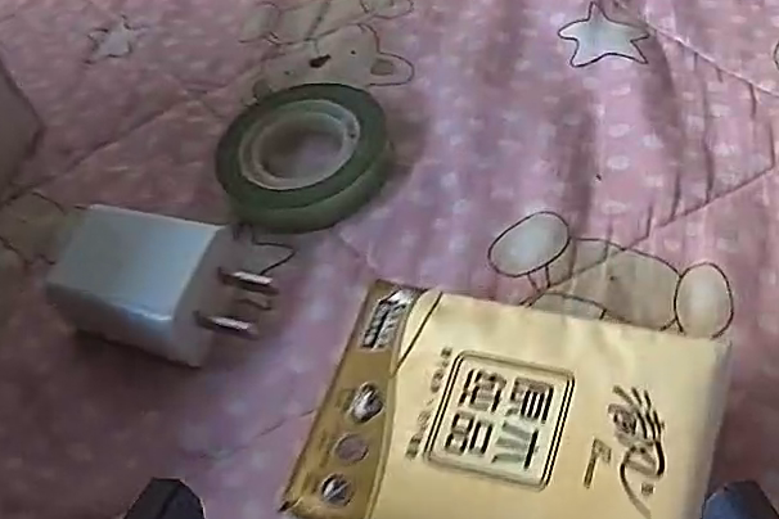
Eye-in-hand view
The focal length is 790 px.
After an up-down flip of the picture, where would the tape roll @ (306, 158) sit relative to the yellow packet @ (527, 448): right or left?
Left
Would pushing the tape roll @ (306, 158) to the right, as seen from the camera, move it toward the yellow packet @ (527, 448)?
Yes
